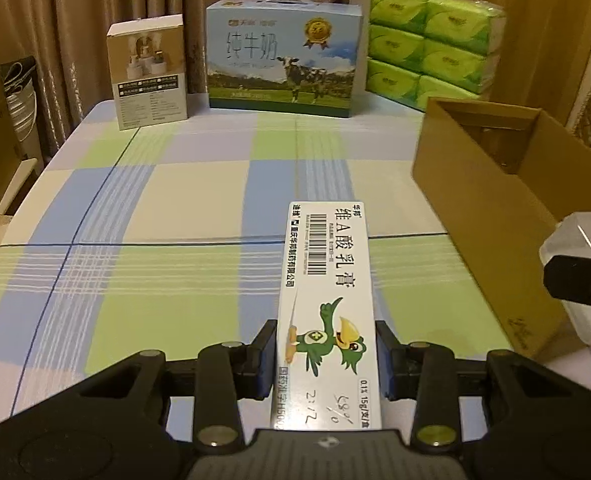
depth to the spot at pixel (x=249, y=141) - 23.4 in
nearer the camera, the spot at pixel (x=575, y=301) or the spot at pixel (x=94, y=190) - The spot at pixel (x=575, y=301)
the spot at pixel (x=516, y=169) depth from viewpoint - 21.7 in
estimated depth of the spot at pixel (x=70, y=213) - 17.7 in
